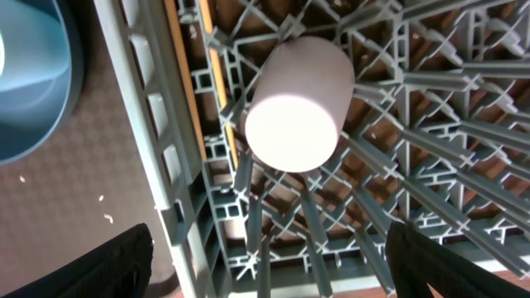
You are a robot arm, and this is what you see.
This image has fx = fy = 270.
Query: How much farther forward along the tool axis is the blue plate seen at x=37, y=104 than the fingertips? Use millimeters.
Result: 179 mm
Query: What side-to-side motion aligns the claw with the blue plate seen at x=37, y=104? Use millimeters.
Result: Left 219 mm
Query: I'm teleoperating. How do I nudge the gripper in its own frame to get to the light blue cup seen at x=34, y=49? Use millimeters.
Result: Left 170 mm, then up 56 mm, then forward 136 mm
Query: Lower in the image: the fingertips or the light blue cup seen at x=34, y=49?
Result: The fingertips
